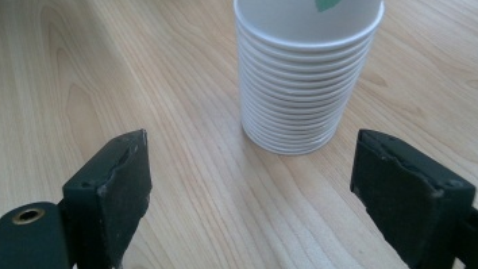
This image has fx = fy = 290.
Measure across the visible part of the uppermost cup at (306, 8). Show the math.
Actual size: about 6.4 cm
Edges: (238, 8), (381, 8)
Size in pixels = 381 - 238 = 143 px
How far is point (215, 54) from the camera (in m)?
0.27
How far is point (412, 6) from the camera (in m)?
0.29
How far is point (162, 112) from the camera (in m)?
0.24
